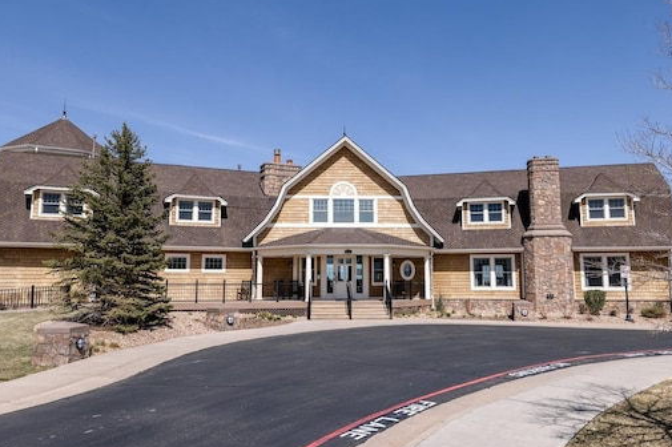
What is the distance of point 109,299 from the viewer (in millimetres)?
17571

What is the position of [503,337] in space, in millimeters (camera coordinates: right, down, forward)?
(5910, 4004, 17497)

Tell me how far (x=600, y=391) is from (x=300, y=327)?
1254 cm

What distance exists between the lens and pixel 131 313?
56.8 feet

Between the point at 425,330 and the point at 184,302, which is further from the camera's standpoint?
the point at 184,302

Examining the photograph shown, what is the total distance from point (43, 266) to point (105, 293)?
9254 mm

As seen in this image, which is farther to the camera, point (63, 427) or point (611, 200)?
point (611, 200)

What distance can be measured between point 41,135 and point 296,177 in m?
20.9

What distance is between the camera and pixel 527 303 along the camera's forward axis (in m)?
24.9

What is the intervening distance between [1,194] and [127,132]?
11975 millimetres

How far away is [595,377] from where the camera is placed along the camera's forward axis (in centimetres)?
1076

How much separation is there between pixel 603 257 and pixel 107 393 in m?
24.5

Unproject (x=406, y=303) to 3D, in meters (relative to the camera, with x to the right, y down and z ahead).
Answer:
(3.61, 4.10, 25.50)

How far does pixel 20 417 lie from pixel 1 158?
81.3ft

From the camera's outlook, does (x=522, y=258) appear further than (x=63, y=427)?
Yes

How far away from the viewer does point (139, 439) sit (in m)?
7.39

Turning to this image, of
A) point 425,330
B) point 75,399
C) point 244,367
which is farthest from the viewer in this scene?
point 425,330

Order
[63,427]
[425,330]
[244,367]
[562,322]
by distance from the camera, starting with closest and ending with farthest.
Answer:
[63,427], [244,367], [425,330], [562,322]

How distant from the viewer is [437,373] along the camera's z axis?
1133 cm

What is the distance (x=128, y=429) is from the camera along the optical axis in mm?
7920

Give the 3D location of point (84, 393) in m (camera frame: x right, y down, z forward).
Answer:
(-5.13, 3.47, 10.55)

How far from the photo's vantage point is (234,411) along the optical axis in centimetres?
866

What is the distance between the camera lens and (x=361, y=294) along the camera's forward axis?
89.5 feet
